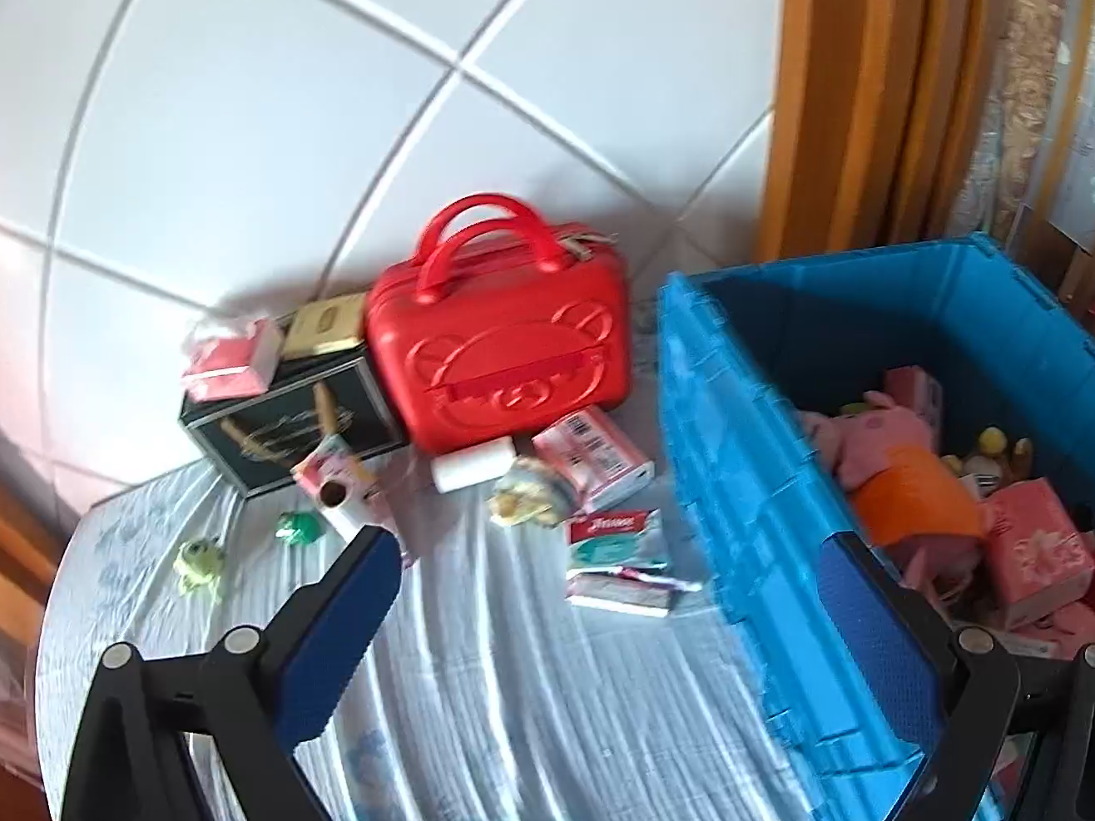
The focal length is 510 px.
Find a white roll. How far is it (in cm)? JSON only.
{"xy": [478, 463], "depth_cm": 60.1}
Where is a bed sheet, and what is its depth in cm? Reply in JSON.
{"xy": [520, 745], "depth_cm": 40.3}
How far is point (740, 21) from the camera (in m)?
0.578
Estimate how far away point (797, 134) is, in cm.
62.2
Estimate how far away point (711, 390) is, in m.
0.338
